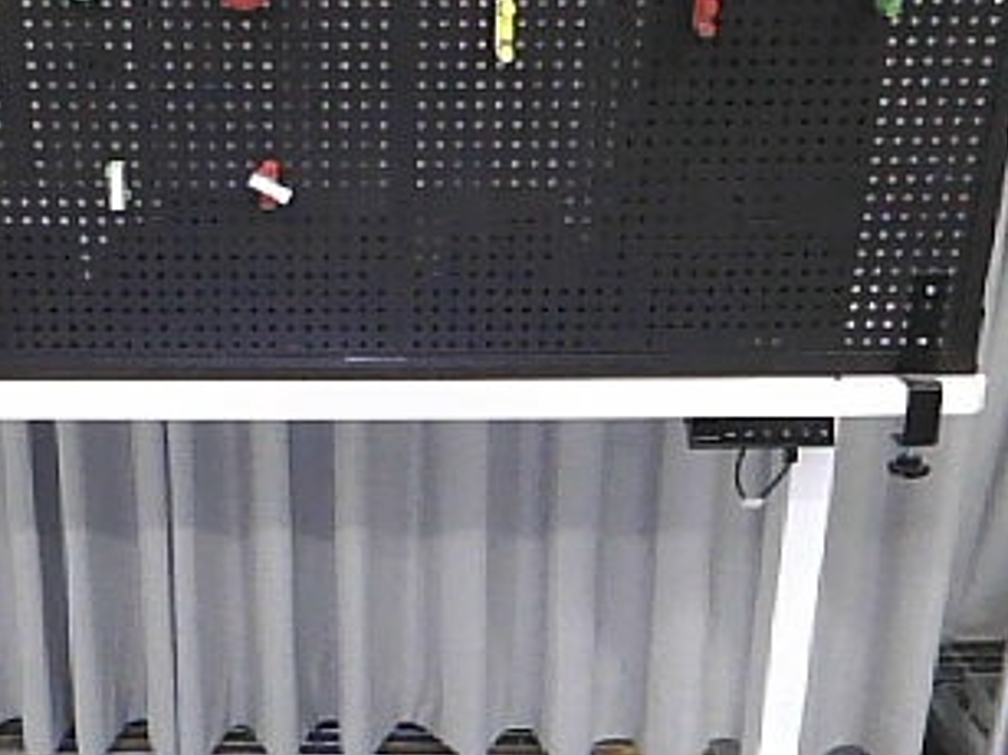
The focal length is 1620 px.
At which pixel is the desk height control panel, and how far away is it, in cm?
(730, 428), 139.8 cm
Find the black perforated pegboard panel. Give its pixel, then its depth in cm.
(149, 96), 132.0 cm
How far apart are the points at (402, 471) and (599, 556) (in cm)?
29.5
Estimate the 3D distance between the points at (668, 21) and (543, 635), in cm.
113.4
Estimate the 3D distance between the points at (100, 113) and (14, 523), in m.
1.01
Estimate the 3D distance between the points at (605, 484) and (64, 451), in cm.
73.3
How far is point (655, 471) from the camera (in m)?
2.20
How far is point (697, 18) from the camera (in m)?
1.28
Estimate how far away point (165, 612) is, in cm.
225.6
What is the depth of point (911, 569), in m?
2.21
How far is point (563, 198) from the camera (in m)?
1.34
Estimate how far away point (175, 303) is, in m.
1.40
